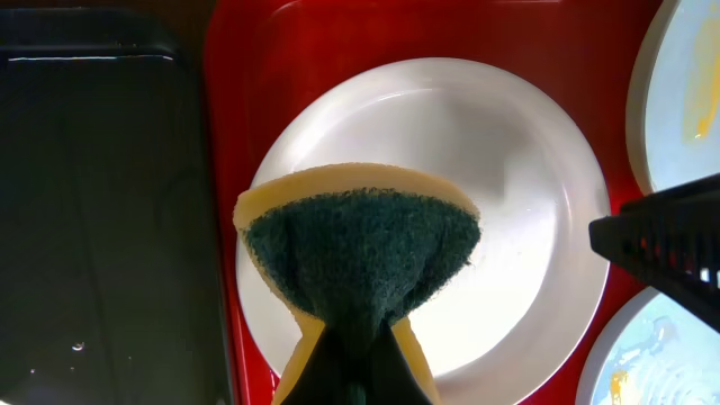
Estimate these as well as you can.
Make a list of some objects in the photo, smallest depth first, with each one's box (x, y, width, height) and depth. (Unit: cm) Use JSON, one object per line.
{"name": "red tray", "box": [205, 0, 457, 405], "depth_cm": 17.1}
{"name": "black tray", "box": [0, 9, 234, 396], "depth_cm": 17.5}
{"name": "white plate", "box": [627, 0, 93, 194], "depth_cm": 19.9}
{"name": "white plate", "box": [237, 58, 372, 347], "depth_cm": 20.6}
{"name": "white plate", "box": [576, 288, 144, 117], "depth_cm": 21.9}

